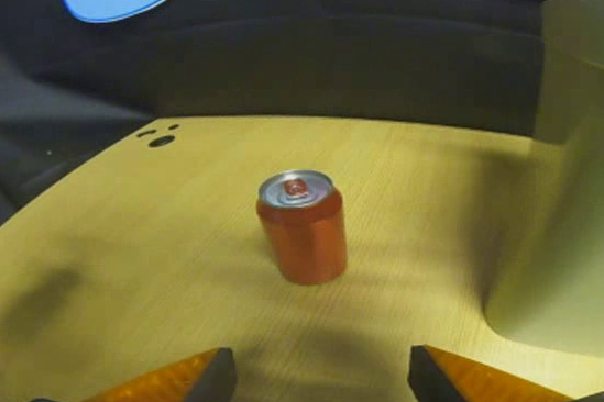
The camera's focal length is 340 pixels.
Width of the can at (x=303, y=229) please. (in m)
0.060 metres

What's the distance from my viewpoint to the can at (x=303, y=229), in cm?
24.3 centimetres

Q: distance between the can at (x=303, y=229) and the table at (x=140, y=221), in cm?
26.4 centimetres

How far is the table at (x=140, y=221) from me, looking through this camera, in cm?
38.8 centimetres

